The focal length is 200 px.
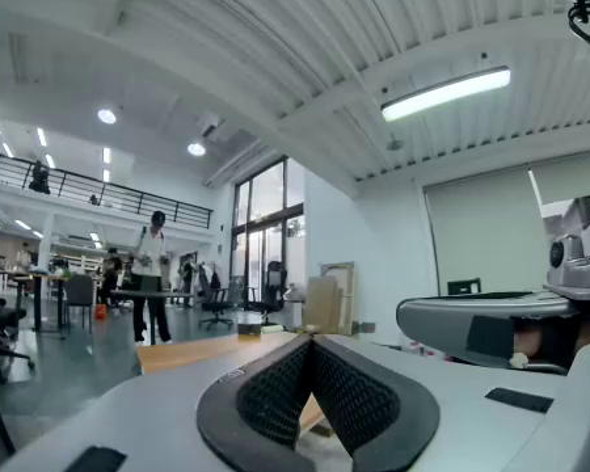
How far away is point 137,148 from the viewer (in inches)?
199.61

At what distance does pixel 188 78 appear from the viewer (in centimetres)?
127.3

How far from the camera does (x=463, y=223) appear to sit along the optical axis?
97.05 inches

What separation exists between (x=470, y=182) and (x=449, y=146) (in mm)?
704

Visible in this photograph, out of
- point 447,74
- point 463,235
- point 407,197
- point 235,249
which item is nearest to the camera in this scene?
point 447,74

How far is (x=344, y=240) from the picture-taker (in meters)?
3.587

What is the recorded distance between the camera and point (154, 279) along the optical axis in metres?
1.814

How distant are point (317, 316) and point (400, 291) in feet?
4.717

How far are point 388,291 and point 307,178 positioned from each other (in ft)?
9.739

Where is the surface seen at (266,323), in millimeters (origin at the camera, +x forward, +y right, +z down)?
(3393, -517, 1568)

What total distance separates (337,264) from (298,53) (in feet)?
10.210

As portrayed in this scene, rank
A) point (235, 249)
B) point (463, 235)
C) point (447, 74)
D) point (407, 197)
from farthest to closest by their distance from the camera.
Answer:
point (235, 249)
point (407, 197)
point (463, 235)
point (447, 74)

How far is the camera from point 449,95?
1.190 m

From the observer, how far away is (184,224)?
6320mm

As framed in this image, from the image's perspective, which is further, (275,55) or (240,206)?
(240,206)

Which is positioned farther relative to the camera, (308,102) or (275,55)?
(308,102)

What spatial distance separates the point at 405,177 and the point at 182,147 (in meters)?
6.596

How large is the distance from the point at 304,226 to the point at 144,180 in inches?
219.01

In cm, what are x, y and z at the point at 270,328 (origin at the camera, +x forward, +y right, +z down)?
(149.9, -19.9, 73.8)

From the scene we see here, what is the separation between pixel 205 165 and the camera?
270.88 inches

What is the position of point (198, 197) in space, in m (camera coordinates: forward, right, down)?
(7.031, -3.612, -1.448)

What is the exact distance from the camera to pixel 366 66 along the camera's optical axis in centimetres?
142.7

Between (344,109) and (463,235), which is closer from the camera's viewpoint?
(344,109)
